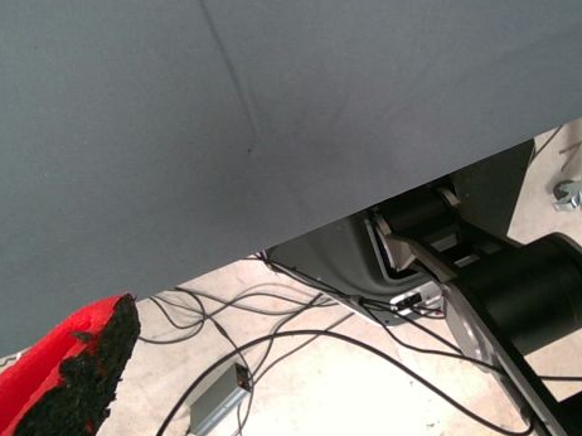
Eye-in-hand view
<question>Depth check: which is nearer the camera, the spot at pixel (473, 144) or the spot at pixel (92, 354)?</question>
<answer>The spot at pixel (92, 354)</answer>
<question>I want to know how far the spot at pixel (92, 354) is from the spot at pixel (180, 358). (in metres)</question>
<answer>Roughly 1.490 metres</answer>
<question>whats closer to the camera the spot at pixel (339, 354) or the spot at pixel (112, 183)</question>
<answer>The spot at pixel (112, 183)</answer>
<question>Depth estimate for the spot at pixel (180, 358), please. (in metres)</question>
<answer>Roughly 1.490 metres</answer>
